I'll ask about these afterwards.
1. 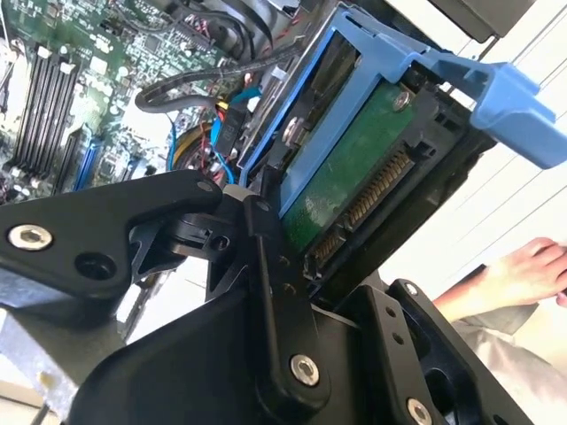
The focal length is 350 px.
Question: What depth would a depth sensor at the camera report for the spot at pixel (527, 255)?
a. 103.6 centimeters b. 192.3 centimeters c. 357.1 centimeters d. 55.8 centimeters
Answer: d

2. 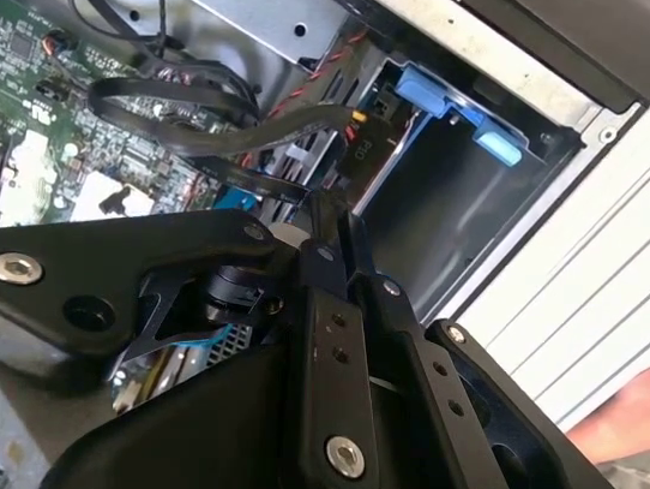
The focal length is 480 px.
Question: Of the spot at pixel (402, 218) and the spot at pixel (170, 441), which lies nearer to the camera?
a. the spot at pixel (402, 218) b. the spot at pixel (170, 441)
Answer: b

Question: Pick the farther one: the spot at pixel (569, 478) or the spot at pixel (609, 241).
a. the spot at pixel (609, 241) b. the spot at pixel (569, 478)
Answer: a

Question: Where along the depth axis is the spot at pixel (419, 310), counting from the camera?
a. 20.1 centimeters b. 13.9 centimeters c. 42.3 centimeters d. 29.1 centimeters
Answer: a

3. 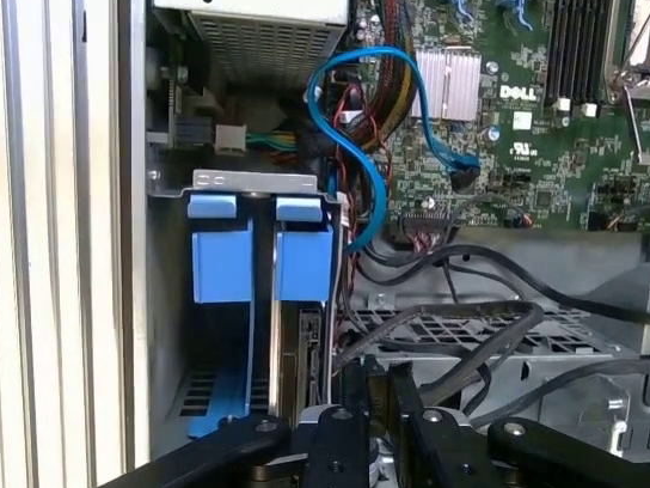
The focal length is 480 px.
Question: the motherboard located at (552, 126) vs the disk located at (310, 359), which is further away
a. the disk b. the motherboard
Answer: b

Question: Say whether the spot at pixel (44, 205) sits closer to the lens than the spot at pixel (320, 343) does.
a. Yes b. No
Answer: b

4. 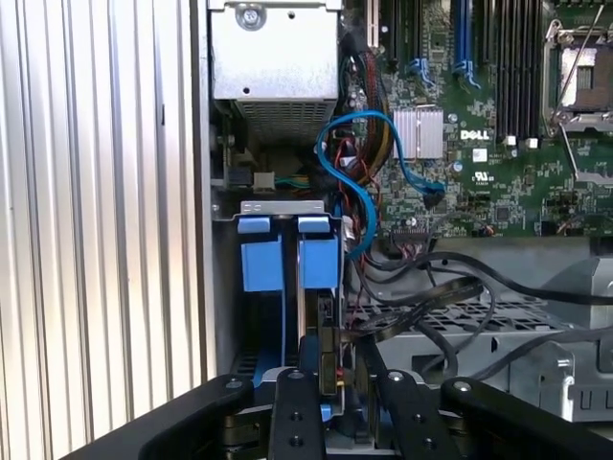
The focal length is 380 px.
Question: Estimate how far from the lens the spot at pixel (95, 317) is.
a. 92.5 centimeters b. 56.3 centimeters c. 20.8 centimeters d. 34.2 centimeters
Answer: d

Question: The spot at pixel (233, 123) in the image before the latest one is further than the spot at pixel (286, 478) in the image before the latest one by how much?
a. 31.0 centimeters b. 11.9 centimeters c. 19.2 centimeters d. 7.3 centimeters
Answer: c

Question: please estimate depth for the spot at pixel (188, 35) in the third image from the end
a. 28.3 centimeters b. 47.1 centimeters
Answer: a

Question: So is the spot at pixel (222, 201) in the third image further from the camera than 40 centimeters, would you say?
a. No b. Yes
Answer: a

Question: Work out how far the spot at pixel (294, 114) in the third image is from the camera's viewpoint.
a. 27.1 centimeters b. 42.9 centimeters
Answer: a

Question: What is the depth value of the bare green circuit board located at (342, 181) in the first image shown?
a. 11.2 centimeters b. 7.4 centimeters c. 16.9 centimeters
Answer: a

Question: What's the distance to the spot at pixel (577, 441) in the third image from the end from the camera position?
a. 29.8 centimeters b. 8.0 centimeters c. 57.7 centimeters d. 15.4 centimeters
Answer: c

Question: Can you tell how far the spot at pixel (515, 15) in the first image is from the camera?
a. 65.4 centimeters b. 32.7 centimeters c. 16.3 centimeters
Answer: c

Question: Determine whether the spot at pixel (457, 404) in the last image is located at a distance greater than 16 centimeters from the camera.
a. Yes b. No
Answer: b

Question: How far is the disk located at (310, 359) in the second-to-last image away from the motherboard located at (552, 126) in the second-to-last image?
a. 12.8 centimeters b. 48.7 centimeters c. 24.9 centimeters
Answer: c

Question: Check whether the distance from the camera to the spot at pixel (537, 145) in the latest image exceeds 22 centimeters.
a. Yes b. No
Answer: a

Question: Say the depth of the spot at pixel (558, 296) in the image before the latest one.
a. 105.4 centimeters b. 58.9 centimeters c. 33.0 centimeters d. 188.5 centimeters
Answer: c

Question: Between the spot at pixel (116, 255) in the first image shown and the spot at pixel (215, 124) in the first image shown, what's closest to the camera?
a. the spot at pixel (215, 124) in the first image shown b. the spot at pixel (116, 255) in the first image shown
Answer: b

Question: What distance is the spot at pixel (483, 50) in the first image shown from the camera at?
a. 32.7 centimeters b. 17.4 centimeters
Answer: b

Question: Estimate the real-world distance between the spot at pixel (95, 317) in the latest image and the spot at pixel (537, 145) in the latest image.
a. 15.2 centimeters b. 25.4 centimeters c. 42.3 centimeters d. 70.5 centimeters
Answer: c

